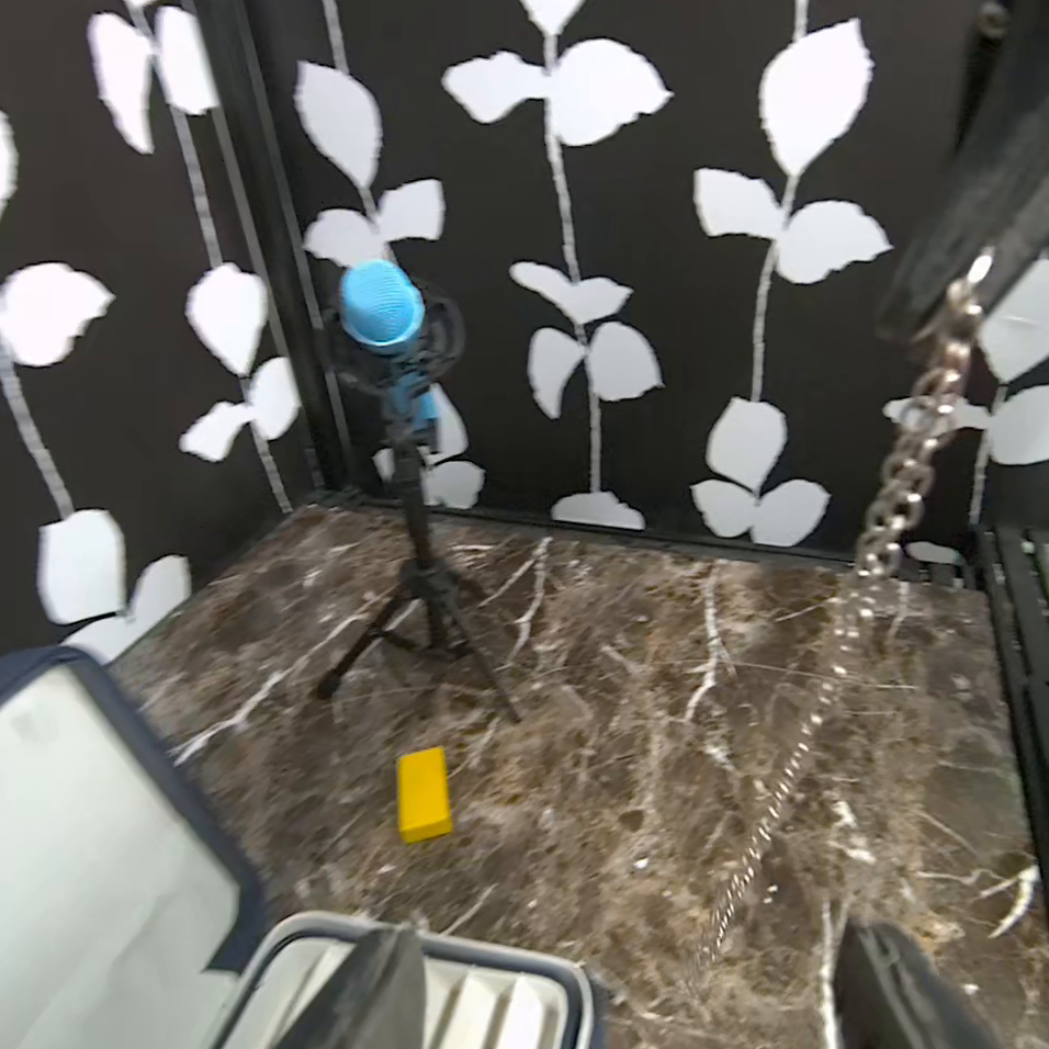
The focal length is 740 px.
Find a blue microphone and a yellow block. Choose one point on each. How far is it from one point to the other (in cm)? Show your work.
Blue microphone: pixel (380, 300), depth ≈ 46.9 cm
Yellow block: pixel (424, 785), depth ≈ 49.0 cm
Difference in the image plane ≈ 29.6 cm
Depth difference = 49.0 − 46.9 = 2.1 cm
Total distance = √(difference in the image plane² + depth difference²) = √(29.6² + 2.1²) = 29.7 cm
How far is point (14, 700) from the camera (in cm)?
27.9
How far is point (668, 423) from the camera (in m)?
0.77
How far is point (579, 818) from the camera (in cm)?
47.8
